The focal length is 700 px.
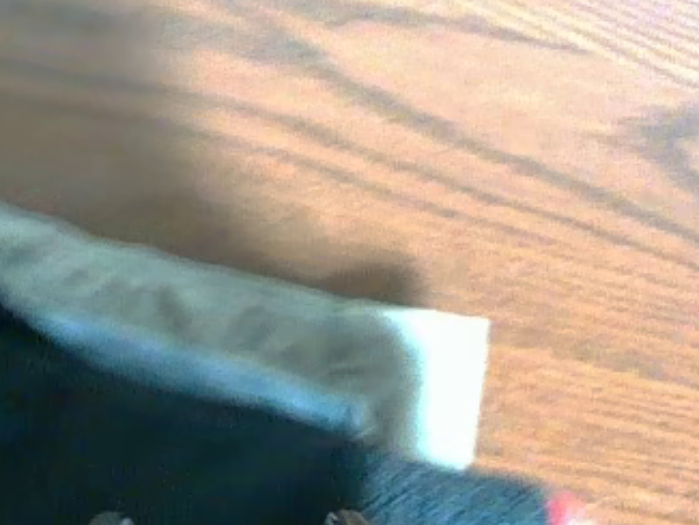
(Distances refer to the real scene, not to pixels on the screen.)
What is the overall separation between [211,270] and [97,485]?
0.357ft

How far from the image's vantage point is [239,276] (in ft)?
0.804

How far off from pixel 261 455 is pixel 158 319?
0.086 m

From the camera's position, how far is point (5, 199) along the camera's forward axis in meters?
0.227

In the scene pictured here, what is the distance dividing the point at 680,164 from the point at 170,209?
244 mm

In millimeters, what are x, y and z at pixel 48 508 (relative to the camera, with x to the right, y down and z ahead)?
(-68, 55, 146)

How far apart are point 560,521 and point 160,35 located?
0.217 metres

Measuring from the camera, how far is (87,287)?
0.726 ft

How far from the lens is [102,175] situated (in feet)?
0.799

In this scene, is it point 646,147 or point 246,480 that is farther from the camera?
point 646,147

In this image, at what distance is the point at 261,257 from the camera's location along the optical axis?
0.261 m

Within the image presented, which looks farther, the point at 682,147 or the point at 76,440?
the point at 682,147

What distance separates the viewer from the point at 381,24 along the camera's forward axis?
0.311 metres

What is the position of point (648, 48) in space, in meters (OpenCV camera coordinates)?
(0.141, -0.102, 0.370)

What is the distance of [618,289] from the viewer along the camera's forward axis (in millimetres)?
324

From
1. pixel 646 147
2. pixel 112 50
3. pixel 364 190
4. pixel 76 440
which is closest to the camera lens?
pixel 76 440

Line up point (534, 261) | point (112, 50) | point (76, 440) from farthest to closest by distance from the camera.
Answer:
1. point (534, 261)
2. point (112, 50)
3. point (76, 440)

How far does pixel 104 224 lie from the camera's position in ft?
0.785

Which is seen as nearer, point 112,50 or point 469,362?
point 469,362

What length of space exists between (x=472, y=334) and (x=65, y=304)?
0.436 feet

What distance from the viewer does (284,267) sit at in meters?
0.264

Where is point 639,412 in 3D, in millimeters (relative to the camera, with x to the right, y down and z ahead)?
(119, 63, 312)

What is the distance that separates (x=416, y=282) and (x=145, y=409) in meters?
0.147
